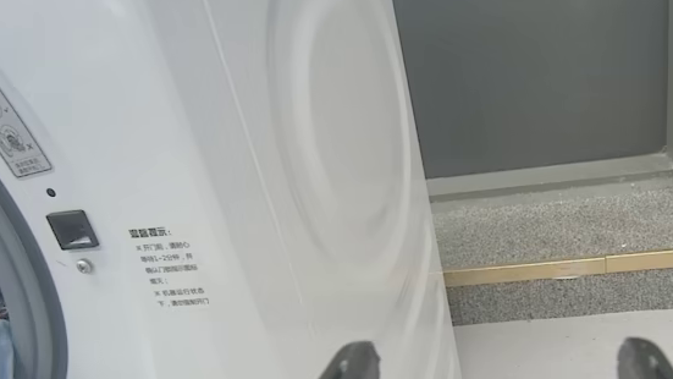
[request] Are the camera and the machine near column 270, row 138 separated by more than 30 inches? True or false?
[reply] false
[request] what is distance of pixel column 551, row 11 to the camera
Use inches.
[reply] 47 inches
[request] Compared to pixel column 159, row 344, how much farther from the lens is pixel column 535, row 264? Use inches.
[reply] 24 inches
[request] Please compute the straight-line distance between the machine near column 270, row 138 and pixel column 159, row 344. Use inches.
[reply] 5 inches
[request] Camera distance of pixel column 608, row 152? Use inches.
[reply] 48 inches
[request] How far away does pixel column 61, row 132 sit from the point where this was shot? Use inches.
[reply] 13 inches
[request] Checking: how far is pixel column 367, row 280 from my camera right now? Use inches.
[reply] 21 inches
